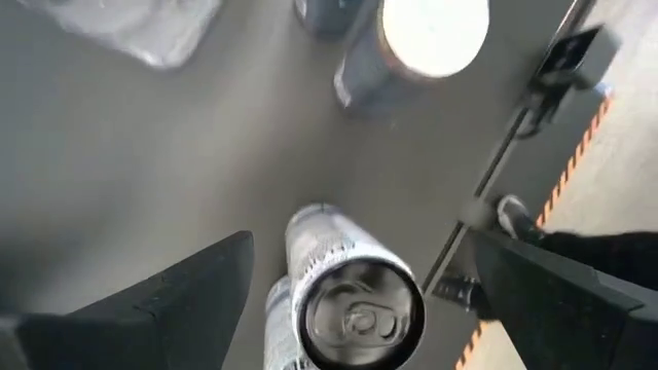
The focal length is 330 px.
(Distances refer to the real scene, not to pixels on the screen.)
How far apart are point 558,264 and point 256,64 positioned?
0.25 metres

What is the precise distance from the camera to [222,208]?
0.27m

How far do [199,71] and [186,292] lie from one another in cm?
23.3

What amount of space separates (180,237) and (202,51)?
0.15 metres

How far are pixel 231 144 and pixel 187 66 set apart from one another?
6.8cm

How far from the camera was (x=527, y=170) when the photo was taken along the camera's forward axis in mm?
320

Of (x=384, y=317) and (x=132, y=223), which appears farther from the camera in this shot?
(x=132, y=223)

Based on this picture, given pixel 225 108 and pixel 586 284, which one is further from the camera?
pixel 225 108

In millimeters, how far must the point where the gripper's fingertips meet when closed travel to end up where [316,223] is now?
114

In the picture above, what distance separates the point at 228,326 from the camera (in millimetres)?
88

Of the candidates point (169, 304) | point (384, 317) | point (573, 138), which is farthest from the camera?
point (573, 138)

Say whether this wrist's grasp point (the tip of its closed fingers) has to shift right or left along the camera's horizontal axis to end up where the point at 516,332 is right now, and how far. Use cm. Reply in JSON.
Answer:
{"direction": "right", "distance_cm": 3.5}

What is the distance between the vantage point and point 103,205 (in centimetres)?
25.5

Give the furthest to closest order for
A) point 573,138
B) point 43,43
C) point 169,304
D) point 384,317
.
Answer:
point 573,138 → point 43,43 → point 384,317 → point 169,304

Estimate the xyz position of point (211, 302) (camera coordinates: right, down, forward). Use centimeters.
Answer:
(-2.8, 2.7, 7.7)

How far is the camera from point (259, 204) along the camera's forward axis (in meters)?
0.28

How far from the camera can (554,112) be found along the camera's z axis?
277 millimetres

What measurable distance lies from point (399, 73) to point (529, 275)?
4.59 inches

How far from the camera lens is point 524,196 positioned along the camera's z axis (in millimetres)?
322

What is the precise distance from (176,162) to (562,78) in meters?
0.33

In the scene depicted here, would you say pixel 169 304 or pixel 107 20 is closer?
pixel 169 304

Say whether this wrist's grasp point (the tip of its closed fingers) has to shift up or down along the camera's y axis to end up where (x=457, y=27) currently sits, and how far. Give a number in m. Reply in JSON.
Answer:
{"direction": "up", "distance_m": 0.093}

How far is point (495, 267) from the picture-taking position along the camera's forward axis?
0.09 metres

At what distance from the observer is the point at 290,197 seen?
28.2 cm

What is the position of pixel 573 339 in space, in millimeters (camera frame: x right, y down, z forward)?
(47, 29, 64)

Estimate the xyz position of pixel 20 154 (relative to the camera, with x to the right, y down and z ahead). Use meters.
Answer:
(-0.230, -0.025, 0.242)

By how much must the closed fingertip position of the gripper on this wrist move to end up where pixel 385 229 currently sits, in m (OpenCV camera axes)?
(0.037, 0.018, 0.189)
